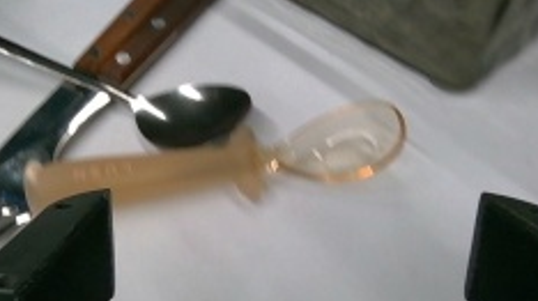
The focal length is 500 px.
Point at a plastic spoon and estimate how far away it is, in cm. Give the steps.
Pixel: (343, 145)
Edge pixels: (27, 203), (405, 132)
Size in the image = sqrt((405 - 27)^2 + (203 - 132)^2) = 385 px
Physical size ≈ 13.5 cm
Depth = focal length * physical size / size in the image = 500 * 13.5 / 385 = 17.5 cm
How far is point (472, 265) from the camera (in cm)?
9.7
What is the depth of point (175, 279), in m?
0.158
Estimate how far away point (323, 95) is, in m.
0.200
